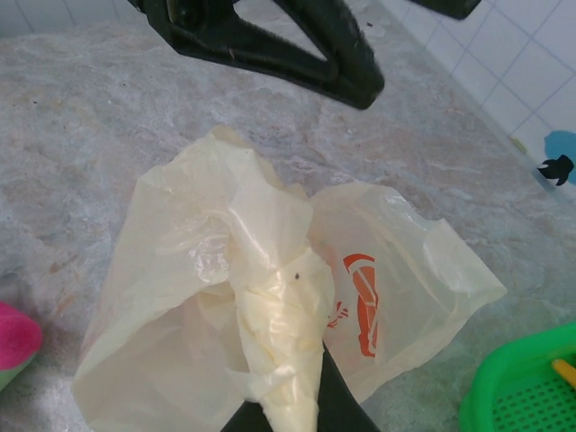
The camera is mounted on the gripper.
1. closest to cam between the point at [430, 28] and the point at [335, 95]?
The point at [335, 95]
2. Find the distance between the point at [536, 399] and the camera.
349 millimeters
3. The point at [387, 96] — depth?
543 millimeters
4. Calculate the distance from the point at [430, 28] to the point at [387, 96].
189 millimeters
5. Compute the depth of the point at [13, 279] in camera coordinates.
355 millimeters
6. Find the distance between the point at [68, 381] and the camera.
319 millimeters
